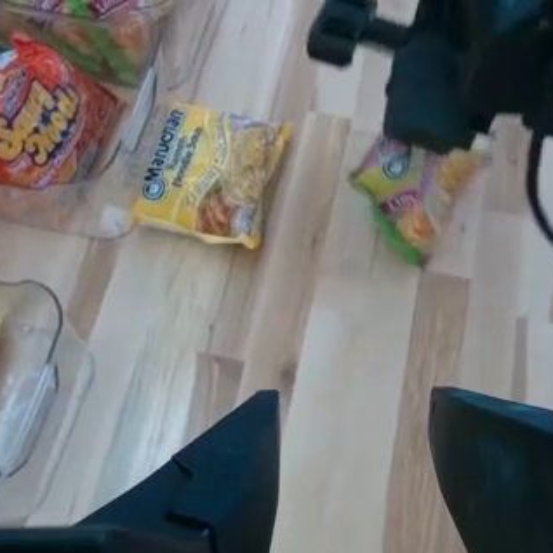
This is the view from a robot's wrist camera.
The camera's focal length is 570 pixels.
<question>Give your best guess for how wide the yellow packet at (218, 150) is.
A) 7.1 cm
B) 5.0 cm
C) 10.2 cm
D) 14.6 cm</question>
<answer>C</answer>
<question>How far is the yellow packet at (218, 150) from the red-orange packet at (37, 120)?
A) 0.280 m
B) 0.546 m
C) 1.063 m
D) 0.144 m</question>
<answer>D</answer>
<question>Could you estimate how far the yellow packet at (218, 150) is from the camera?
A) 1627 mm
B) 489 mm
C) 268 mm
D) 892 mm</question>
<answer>B</answer>
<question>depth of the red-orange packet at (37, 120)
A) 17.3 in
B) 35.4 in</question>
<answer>A</answer>
